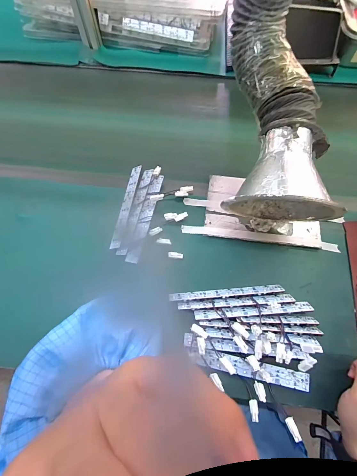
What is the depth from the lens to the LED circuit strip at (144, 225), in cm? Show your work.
Opposite edges: (159, 175), (130, 263)
Physical size across the line of sight ~ 17.7 cm
Size in pixels = sqrt((159 - 130)**2 + (263 - 175)**2) = 93 px
Focal length ~ 250 px
Distance = focal length * physical size / size in pixels = 250 * 17.7 / 93 = 47.6 cm
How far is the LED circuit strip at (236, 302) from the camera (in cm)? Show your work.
Opposite edges: (177, 307), (293, 297)
Physical size across the line of sight ~ 19.3 cm
Size in pixels = sqrt((293 - 177)**2 + (307 - 297)**2) = 116 px
Distance = focal length * physical size / size in pixels = 250 * 19.3 / 116 = 41.6 cm
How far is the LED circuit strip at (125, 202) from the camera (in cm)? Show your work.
Opposite edges: (137, 166), (114, 249)
Physical size across the line of sight ~ 17.1 cm
Size in pixels = sqrt((137 - 114)**2 + (249 - 166)**2) = 86 px
Distance = focal length * physical size / size in pixels = 250 * 17.1 / 86 = 49.7 cm
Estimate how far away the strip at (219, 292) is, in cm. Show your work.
Opposite edges: (168, 297), (284, 289)
Physical size across the line of sight ~ 19.6 cm
Size in pixels = sqrt((284 - 168)**2 + (297 - 289)**2) = 116 px
Distance = focal length * physical size / size in pixels = 250 * 19.6 / 116 = 42.2 cm
